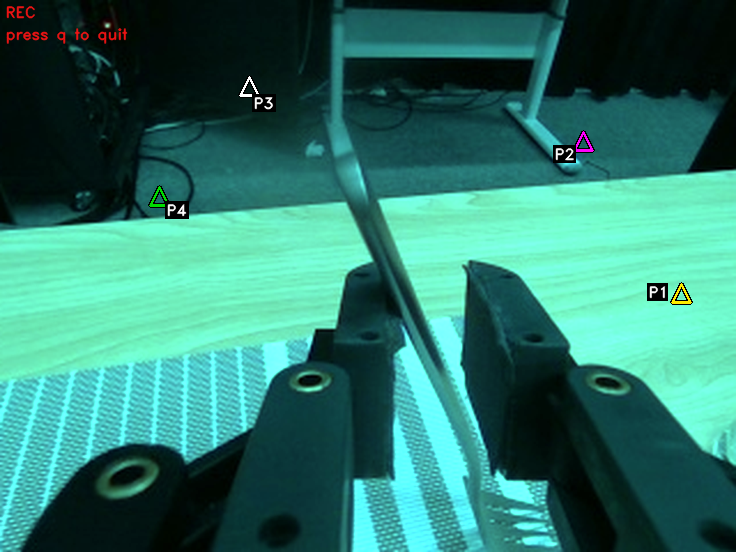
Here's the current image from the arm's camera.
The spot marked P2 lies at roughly 1.8 m from the camera.
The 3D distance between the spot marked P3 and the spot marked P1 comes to 1.4 m.
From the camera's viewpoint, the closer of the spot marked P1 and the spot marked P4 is the spot marked P1.
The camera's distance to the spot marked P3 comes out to 1.5 m.
